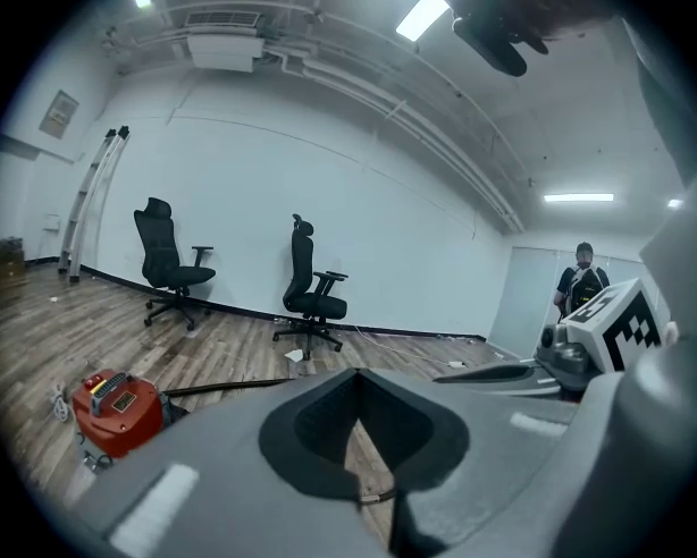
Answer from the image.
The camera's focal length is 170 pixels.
The range from the camera to the surface at 471,247 is 2.85 meters.
The surface at 358,341 appears at a camera distance of 1.96 meters.
In camera coordinates, the surface at 507,347 has a depth of 2.68 meters.
From the viewpoint of this photo, the surface at 469,211 is 2.73 meters away.
The distance of the surface at 379,223 from the surface at 471,247 is about 2.09 meters.
